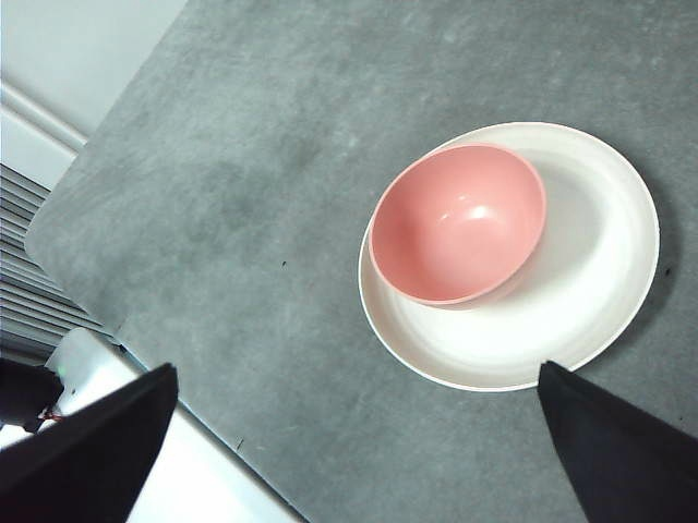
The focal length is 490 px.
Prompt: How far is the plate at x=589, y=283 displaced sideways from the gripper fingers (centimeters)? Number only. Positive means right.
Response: 15

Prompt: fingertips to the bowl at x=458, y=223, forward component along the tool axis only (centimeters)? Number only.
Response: 26

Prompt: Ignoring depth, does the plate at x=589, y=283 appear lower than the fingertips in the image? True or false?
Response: false

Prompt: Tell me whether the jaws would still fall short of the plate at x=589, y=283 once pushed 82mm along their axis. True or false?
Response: true

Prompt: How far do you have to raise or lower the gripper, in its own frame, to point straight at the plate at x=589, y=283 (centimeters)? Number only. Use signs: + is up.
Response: -6

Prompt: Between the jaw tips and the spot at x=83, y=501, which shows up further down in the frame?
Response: the spot at x=83, y=501

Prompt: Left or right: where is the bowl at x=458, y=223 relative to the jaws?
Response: right

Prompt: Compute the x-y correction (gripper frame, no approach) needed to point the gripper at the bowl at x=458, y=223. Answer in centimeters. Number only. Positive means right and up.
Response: (8, -4)

